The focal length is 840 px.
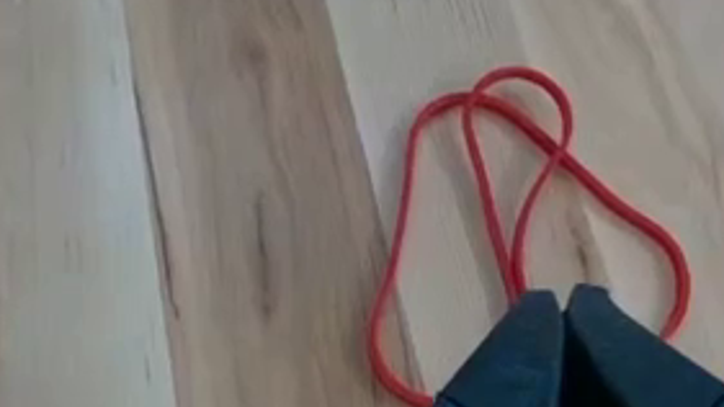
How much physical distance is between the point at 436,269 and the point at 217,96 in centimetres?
6.0

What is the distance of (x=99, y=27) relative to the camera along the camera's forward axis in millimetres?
189

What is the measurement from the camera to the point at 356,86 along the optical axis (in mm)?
187

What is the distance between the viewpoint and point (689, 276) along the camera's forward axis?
170 millimetres

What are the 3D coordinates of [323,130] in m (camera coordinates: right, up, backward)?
(-0.007, 0.016, -0.182)

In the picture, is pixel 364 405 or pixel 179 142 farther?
pixel 179 142

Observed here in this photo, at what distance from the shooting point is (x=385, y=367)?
0.159m

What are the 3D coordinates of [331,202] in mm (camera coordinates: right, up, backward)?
(-6, 0, -174)

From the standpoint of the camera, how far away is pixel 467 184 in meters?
0.179

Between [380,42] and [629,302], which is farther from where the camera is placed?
[380,42]

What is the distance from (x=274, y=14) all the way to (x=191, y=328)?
7.5 cm

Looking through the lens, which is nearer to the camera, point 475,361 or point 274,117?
point 475,361

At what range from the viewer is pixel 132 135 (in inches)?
7.01

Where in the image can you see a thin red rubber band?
(514, 220)

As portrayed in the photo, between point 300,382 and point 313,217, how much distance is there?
3.3 centimetres

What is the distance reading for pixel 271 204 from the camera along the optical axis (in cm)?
17.3

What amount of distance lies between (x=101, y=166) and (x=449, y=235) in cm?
7.0

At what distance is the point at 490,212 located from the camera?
0.571ft
